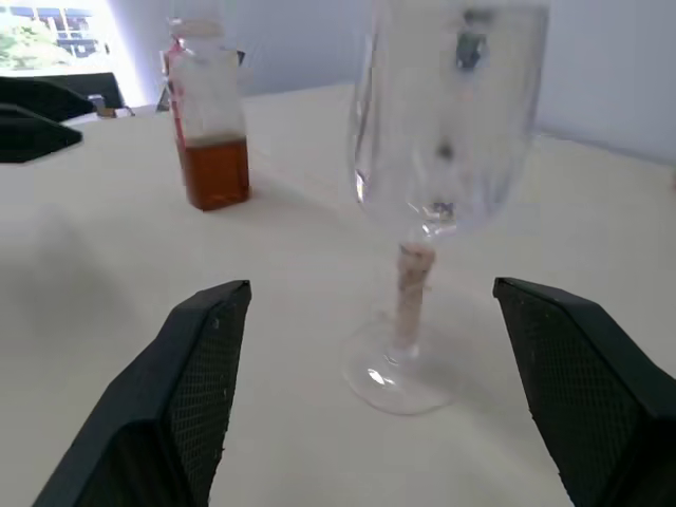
Q1. Which way in the image, up or down, should the robot move the drink to put it at the bottle?
A) down B) up
A1. B

Q2. Is the drink too wide to fit in the gripper, which opens to 13 centimetres?
A) No B) Yes
A2. A

Q3. Camera stays still; the drink moves. Right or left to be horizontally centred?
A) left B) right
A3. B

